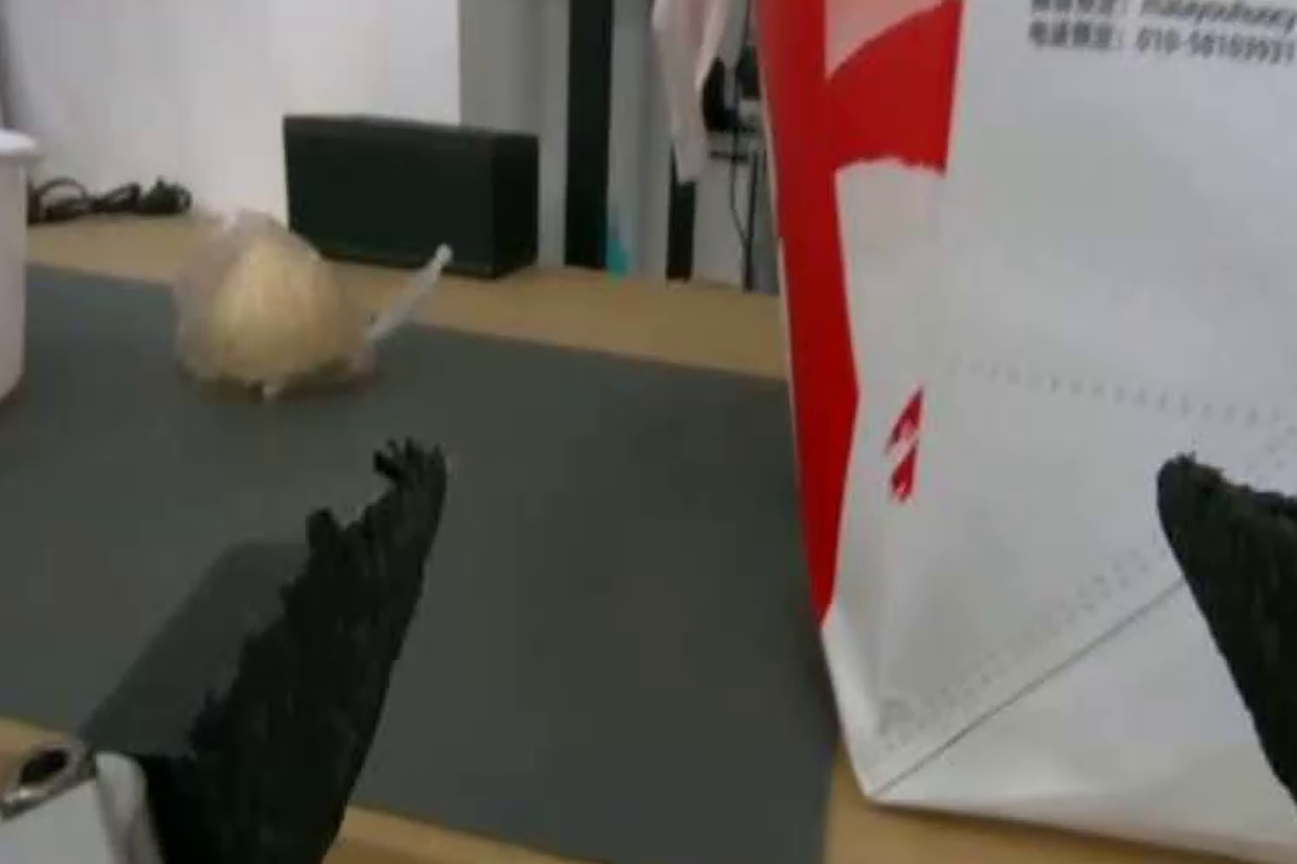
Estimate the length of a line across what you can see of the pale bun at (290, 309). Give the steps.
Real span ≈ 13.5 cm
Endpoints: (176, 289), (397, 329)
Span in the image = sqrt((397 - 176)^2 + (329 - 289)^2) = 225 px
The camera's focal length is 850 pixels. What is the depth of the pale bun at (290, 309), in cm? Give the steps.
Distance = focal length * real span / span in the image = 850 * 13.5 / 225 = 51.0 cm
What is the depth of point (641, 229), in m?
1.369
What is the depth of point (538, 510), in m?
0.371
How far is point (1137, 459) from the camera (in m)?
0.204
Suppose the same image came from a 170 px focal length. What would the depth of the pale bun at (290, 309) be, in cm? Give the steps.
Distance = focal length * real span / span in the image = 170 * 13.5 / 225 = 10.2 cm
